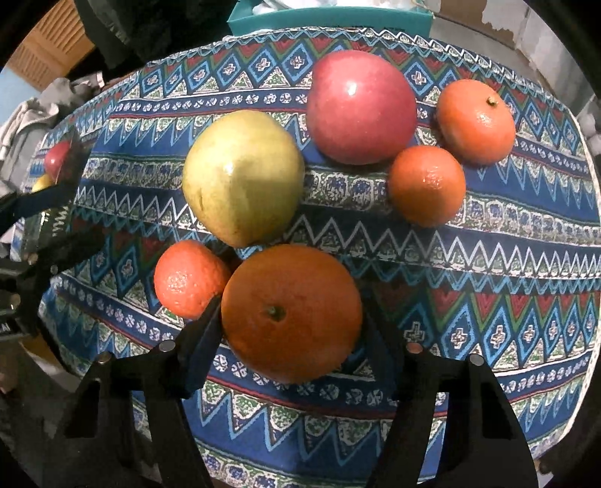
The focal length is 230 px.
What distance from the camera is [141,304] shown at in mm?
153

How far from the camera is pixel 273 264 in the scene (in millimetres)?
95

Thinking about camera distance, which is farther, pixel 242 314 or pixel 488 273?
pixel 488 273

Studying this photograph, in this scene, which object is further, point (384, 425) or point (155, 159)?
point (155, 159)

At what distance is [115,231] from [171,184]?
0.071 m

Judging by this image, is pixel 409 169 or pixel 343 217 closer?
pixel 409 169

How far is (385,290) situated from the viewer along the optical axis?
5.12 inches

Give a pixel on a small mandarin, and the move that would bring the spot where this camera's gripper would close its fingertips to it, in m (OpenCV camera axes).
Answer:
(188, 279), offset (-0.054, -0.018, -0.018)

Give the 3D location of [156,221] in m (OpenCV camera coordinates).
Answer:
(-0.110, -0.018, 0.167)

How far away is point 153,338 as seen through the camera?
143mm

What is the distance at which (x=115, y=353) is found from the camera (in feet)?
0.466

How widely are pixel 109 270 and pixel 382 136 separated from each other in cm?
22.7

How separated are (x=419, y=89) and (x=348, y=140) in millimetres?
124

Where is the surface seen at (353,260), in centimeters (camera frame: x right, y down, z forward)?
(3.8, 1.1, 13.9)

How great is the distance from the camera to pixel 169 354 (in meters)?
0.066

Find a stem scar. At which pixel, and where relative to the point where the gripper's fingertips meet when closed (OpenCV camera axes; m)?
[274, 312], offset (-0.007, -0.011, -0.046)

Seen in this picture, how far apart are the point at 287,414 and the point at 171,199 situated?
0.582 feet

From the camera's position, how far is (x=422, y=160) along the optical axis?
10.3cm

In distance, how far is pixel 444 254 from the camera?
126 millimetres

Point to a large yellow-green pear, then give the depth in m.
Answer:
[242,176], 0.100 m
